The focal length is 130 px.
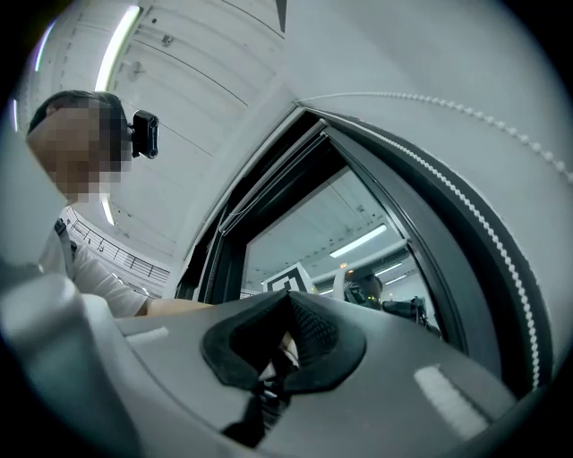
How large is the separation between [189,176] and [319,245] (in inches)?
104.00

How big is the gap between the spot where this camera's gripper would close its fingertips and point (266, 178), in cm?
49.1

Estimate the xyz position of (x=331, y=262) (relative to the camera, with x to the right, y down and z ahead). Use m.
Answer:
(1.235, 1.024, 3.464)

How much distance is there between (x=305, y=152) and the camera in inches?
16.73

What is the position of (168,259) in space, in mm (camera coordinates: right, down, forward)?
(-3458, 1039, 3172)

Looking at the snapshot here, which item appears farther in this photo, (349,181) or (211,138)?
(349,181)

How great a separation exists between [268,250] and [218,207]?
176.6cm

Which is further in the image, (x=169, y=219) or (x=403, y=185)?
(x=169, y=219)

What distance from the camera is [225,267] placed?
74.4 cm

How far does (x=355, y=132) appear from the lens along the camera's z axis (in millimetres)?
224

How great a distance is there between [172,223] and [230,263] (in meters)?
2.303

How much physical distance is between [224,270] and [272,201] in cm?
50.4

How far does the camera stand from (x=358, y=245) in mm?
2207

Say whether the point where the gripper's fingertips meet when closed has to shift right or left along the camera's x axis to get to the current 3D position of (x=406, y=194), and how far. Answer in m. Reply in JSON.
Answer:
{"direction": "right", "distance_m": 0.165}

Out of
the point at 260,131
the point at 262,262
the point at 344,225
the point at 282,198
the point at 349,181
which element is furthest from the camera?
the point at 262,262

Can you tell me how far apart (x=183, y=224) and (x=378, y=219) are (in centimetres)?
355.9

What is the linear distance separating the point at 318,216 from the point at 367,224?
1053mm

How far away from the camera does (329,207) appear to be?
80.08 inches

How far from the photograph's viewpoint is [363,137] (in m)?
0.204

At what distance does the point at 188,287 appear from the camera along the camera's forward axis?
166.6cm

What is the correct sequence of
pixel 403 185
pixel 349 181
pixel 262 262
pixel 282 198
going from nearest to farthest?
pixel 403 185
pixel 282 198
pixel 349 181
pixel 262 262

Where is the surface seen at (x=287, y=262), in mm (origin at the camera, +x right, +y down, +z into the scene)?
(47, 969, 3369)

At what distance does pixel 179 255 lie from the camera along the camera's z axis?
2.620 metres

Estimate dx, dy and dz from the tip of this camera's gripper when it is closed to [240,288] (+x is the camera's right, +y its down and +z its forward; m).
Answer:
(-0.263, 0.325, 0.626)

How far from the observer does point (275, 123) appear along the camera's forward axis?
2.997ft

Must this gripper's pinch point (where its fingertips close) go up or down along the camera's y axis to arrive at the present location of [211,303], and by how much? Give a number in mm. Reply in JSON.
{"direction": "down", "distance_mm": 352}

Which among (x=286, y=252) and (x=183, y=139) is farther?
(x=286, y=252)
